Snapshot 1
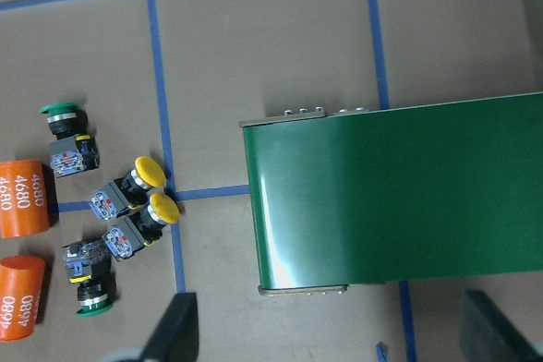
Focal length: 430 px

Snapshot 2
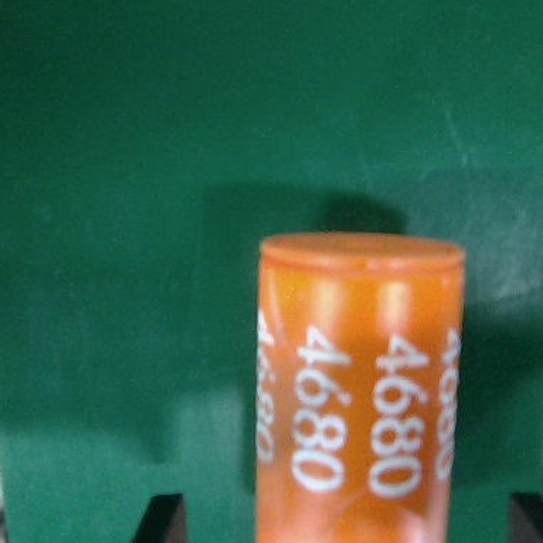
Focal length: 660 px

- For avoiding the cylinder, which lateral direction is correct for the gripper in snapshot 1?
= right
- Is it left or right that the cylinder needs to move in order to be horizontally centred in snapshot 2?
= left
